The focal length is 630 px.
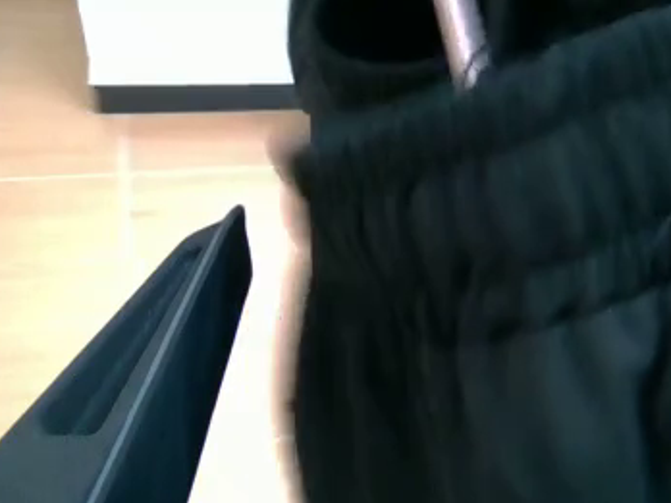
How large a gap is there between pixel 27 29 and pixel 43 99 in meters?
0.371

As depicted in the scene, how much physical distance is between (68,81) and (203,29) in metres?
0.546

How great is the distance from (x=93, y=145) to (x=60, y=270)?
0.428 m

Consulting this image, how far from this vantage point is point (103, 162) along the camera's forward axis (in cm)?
166.0

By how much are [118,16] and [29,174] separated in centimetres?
44.1

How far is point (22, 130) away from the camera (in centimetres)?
170.3

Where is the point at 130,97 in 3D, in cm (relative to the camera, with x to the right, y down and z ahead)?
(-51.9, -39.6, 167.9)

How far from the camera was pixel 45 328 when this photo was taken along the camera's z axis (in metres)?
1.321

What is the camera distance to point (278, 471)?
1.137m

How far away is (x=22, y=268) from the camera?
141.4 centimetres

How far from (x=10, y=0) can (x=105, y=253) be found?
3.633 feet

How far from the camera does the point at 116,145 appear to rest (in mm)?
1708

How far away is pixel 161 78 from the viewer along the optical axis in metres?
1.662

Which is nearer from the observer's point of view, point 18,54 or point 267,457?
point 267,457

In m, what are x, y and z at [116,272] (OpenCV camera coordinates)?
(-0.471, 0.046, 1.426)

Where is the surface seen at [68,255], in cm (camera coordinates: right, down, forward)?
(-57.9, 0.8, 144.8)

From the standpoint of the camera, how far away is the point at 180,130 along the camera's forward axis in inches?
67.95

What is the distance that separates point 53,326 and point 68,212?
1.052ft

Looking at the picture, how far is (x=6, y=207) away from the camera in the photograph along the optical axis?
5.043 ft
